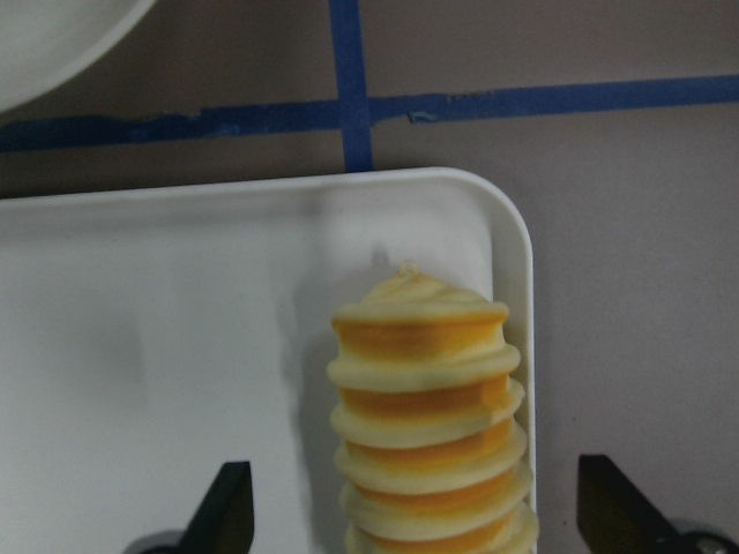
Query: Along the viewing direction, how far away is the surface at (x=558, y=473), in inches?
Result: around 8.5 in
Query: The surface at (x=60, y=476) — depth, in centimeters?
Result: around 19.7 cm
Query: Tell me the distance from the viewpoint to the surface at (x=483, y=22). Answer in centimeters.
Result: around 18.3 cm
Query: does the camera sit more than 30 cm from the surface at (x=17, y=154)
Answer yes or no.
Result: no
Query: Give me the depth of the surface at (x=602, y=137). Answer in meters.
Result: around 0.194 m
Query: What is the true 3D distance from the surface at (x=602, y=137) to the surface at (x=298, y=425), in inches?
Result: around 6.0 in
